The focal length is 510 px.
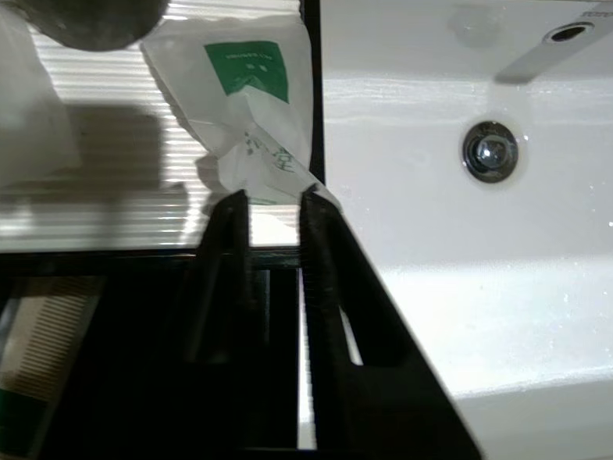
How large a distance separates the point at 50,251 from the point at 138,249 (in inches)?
1.31

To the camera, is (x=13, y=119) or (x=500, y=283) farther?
(x=500, y=283)

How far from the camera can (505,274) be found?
0.496 meters

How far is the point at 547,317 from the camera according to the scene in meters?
0.502

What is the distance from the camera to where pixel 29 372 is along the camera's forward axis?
22.2 centimetres

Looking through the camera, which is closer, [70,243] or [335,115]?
[70,243]

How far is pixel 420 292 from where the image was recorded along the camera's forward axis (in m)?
0.465

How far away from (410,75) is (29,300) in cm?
35.4

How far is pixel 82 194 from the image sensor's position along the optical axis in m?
0.185

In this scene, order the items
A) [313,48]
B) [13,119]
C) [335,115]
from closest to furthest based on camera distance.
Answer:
[13,119] → [313,48] → [335,115]

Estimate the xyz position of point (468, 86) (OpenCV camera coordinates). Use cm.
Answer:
(14.3, -13.0, 47.9)

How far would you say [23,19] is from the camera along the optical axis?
0.584ft

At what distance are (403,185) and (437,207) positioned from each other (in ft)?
0.128

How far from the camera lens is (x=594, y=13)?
0.381 meters

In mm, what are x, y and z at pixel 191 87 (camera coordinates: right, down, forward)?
(-43, -53, 183)

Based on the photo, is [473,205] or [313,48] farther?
[473,205]

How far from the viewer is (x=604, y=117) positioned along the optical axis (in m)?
0.537

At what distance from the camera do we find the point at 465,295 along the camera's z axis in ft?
1.572

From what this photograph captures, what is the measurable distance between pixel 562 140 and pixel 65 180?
48.6cm

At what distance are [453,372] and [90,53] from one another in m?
0.394

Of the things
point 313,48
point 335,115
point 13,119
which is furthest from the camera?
point 335,115

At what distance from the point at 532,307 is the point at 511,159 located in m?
0.140

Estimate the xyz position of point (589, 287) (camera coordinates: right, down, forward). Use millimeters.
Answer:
(267, 55, 522)
